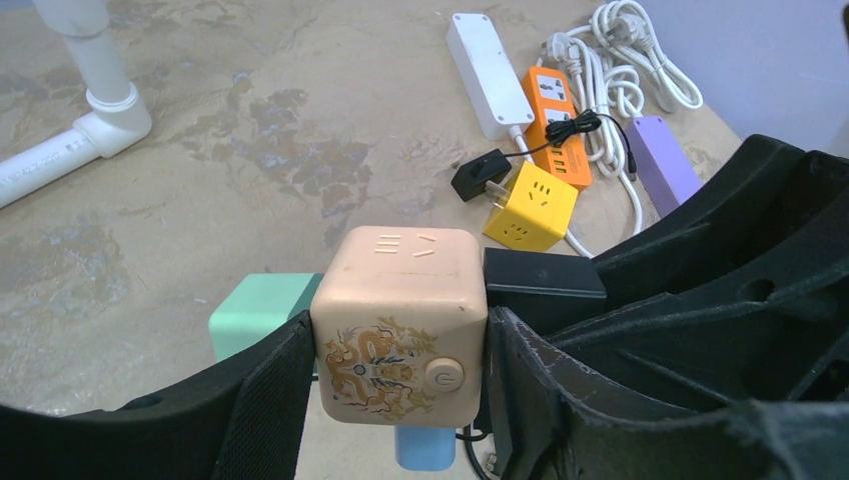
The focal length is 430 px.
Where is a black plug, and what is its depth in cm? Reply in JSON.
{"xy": [488, 169], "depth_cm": 41.0}
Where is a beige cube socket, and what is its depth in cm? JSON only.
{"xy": [398, 302], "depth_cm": 13.2}
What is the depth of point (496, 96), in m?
0.457
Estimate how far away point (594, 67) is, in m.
0.507
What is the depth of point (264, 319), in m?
0.150
